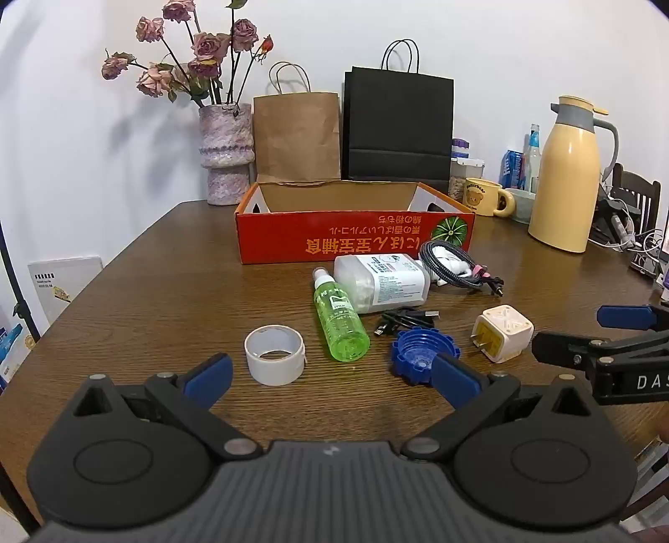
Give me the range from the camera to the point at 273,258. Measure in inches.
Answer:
16in
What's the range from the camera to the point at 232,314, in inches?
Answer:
12in
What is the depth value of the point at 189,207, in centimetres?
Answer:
68cm
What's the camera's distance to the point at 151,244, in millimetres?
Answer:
471mm
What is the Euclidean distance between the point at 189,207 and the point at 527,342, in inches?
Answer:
29in
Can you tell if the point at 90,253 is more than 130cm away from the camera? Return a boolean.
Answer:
False
